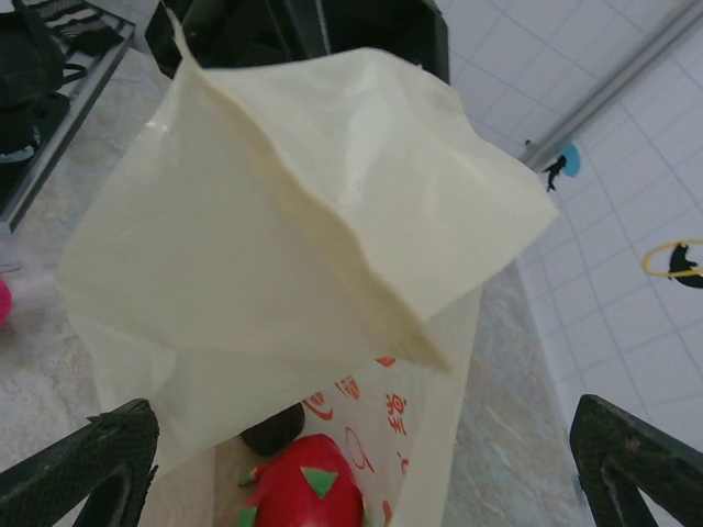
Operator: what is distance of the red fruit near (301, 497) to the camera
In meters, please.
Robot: 0.311 meters
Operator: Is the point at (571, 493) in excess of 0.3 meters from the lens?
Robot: yes
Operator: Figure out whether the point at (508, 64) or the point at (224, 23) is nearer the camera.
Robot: the point at (224, 23)
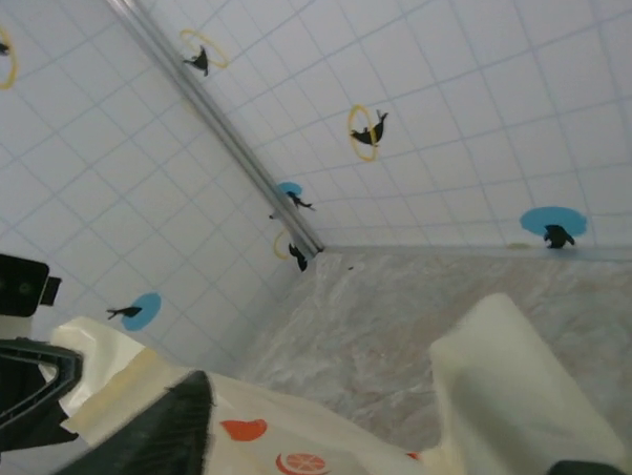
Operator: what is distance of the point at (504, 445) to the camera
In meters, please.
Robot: 0.076 meters
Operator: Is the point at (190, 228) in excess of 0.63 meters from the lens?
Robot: yes
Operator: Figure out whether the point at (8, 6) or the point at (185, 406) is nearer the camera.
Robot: the point at (185, 406)
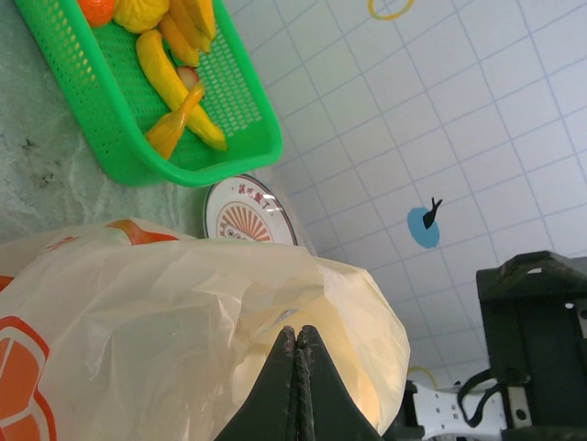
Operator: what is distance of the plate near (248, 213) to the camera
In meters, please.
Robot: 0.536 meters
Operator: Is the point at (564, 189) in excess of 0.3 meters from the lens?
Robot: yes
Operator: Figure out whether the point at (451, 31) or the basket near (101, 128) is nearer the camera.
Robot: the basket near (101, 128)
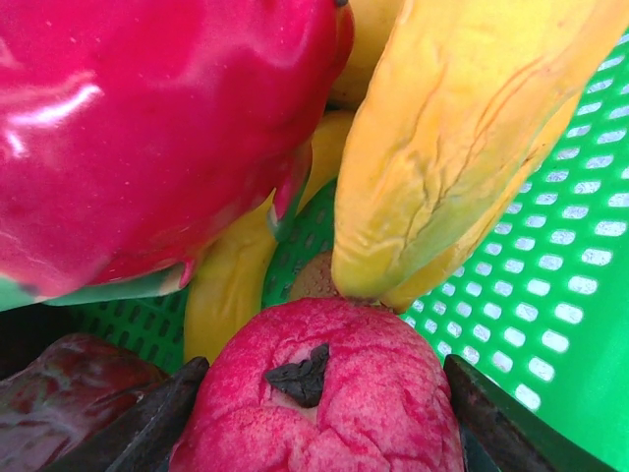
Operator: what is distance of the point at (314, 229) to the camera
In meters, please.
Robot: 0.159 meters
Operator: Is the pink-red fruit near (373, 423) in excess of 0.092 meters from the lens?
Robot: no
